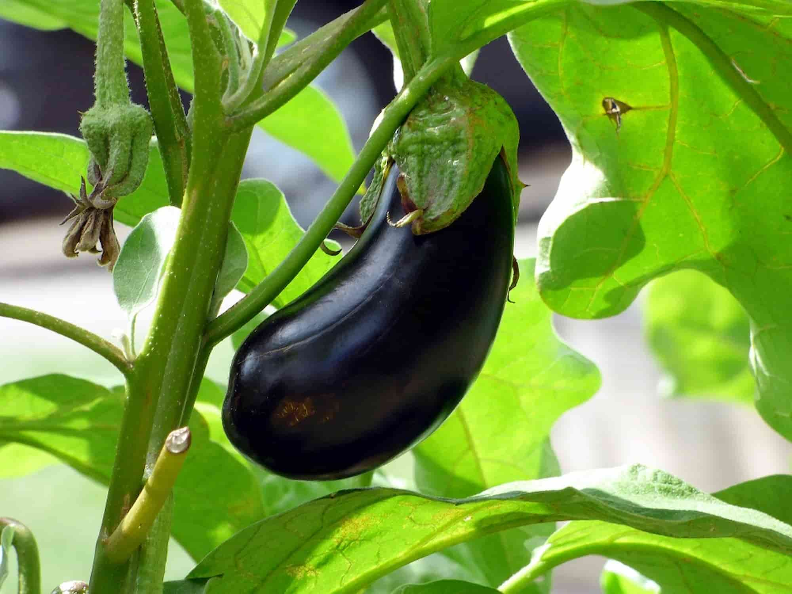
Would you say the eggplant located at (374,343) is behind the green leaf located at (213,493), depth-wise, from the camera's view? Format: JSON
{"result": false}

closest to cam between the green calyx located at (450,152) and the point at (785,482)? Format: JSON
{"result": "green calyx located at (450,152)"}

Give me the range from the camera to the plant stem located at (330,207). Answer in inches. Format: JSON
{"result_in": 18.6}

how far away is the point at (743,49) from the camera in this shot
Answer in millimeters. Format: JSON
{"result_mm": 568}

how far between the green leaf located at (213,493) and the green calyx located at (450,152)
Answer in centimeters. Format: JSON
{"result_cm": 21.5}

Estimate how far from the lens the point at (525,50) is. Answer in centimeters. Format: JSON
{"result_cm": 58.9}

